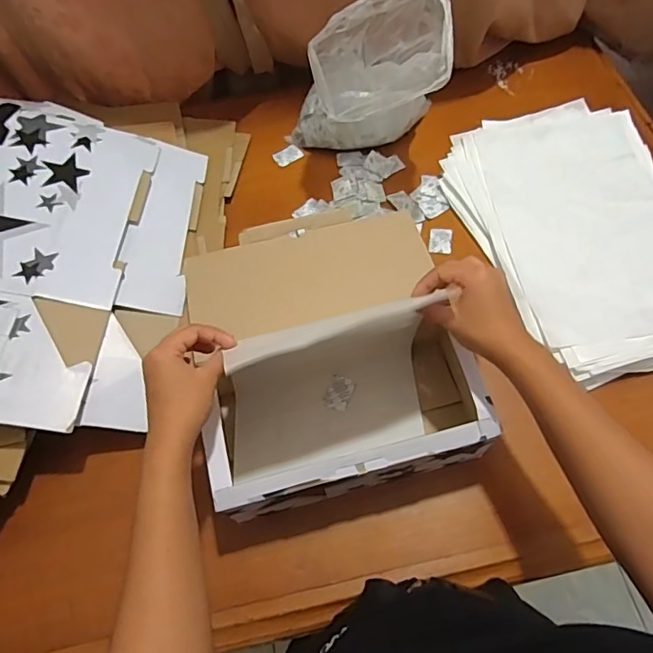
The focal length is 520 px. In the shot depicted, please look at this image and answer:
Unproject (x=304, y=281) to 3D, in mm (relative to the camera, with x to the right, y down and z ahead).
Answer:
(-27, -56, 629)

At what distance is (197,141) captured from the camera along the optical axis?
2.592 ft

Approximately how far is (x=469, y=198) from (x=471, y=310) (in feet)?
1.010

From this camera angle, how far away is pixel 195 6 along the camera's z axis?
2.276 feet

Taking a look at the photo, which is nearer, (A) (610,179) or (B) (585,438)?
(B) (585,438)

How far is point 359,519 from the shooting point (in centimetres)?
56.6

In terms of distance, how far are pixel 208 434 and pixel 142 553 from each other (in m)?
0.153

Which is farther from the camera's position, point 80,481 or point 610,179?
point 610,179

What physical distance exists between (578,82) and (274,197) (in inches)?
20.50

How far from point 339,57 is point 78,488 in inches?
25.55

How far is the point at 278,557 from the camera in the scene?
55.0 centimetres

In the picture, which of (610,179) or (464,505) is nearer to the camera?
(464,505)

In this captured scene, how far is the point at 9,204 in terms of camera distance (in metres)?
0.625

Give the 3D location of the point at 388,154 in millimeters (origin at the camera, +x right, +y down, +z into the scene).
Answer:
(95, -264, 792)

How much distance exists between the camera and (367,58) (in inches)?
27.48

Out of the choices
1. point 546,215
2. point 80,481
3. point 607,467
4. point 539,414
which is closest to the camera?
point 607,467

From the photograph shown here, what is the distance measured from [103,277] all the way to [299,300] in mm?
238

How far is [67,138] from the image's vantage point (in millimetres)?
687

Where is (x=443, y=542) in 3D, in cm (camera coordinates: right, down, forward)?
(12.5, 23.0, 55.5)

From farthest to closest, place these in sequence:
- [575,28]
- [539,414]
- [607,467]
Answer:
[575,28] → [539,414] → [607,467]

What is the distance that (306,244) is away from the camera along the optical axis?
628mm

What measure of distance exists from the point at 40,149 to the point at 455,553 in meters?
0.704

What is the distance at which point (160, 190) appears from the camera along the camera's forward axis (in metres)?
0.702
